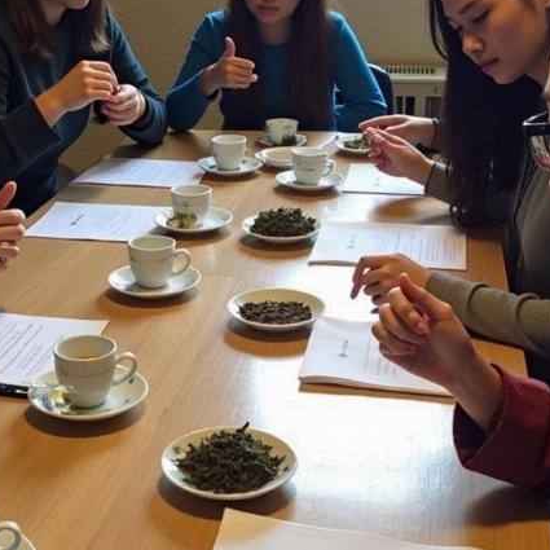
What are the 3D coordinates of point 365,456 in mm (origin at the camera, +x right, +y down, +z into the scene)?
(103, 206, 1158)

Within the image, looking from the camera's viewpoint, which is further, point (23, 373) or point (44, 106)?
point (44, 106)

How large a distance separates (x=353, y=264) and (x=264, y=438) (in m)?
0.65

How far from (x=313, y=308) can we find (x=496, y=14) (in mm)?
586

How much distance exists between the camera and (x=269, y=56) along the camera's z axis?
2.90 m

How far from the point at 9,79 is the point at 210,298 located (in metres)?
1.01

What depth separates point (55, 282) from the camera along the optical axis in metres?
1.66

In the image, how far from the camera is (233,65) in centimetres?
262

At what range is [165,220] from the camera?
193 centimetres

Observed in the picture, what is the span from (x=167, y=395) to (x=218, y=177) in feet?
3.44

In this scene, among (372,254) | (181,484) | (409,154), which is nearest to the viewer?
(181,484)

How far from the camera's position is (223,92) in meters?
2.85

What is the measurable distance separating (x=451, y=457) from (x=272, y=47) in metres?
1.94

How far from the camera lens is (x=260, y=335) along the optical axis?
1.46 metres

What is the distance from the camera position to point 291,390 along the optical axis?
131cm

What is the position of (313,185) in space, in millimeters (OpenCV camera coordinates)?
(82, -190, 2159)

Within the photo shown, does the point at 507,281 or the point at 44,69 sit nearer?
the point at 507,281

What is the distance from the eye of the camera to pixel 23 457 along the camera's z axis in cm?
114

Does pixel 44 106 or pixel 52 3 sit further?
pixel 52 3

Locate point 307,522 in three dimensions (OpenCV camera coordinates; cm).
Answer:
(3, 25, 104)

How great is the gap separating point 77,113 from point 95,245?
0.85 m

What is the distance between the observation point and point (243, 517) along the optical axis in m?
1.03

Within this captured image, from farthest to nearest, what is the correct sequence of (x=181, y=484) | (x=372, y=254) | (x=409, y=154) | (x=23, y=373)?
(x=409, y=154), (x=372, y=254), (x=23, y=373), (x=181, y=484)
